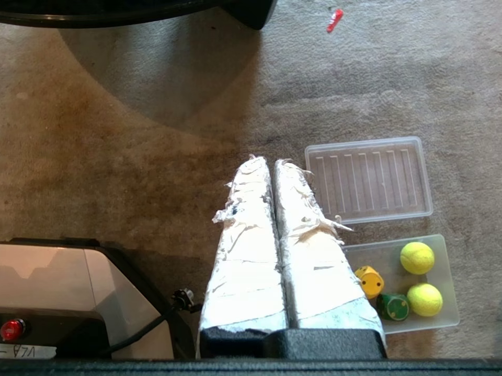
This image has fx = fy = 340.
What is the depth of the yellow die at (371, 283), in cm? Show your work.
Physical span ≈ 6.0 cm
Endpoints: (363, 266), (377, 294)
Apparent span = √((377 − 363)² + (294 − 266)²) = 31 px
Depth = focal length × physical span ÷ apparent span = 340 × 6.0 ÷ 31 = 65.8 cm
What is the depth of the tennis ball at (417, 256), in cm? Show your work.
Physical span ≈ 6.5 cm
Endpoints: (417, 242), (417, 274)
Apparent span = 274 − 242 = 32 px
Depth = focal length × physical span ÷ apparent span = 340 × 6.5 ÷ 32 = 69.1 cm
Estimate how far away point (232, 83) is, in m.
0.78
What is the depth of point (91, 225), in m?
0.74
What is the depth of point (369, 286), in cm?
66.5
